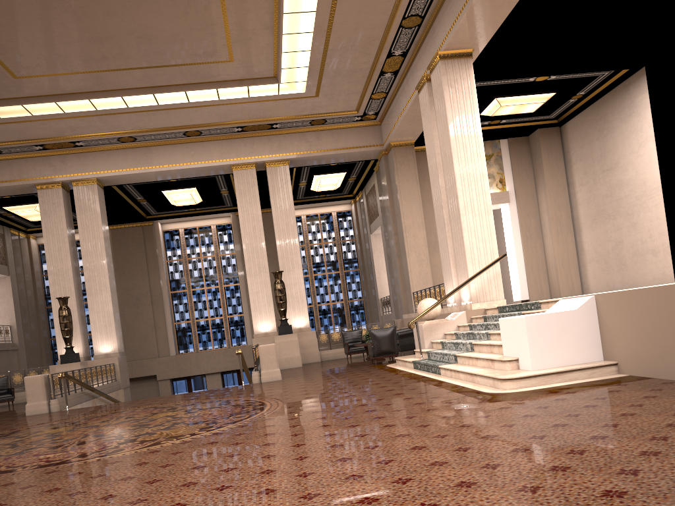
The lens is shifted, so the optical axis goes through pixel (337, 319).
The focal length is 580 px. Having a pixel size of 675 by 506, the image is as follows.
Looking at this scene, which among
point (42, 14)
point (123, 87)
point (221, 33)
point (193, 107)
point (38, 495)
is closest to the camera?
point (38, 495)

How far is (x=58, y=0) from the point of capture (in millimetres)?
10417

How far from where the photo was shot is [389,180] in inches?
726

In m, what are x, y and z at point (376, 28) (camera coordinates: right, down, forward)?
(0.84, -6.33, 12.61)

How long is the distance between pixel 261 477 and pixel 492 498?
1.73m

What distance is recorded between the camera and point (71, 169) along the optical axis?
17.2 meters

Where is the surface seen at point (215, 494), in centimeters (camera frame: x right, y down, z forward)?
(-80, 115, 381)

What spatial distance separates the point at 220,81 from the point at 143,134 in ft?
11.7

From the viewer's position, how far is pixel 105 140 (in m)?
16.9

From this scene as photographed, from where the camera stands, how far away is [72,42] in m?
11.8

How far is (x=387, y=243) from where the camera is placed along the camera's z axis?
20097 mm

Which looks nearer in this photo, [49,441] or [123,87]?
[49,441]

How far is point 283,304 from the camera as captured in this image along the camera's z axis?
16.6 m

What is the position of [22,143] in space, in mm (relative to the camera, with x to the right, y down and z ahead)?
(-8819, -4943, 16271)

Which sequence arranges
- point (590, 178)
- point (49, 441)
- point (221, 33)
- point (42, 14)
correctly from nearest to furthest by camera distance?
point (49, 441)
point (42, 14)
point (221, 33)
point (590, 178)

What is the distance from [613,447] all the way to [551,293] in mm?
16136

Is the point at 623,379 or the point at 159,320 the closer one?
the point at 623,379

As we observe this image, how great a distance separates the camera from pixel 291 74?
14.3 meters

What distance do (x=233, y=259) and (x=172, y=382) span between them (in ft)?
19.1

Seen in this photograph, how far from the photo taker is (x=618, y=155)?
620 inches

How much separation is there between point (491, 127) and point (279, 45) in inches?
313

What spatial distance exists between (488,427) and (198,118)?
14275 mm

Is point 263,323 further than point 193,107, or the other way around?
point 263,323
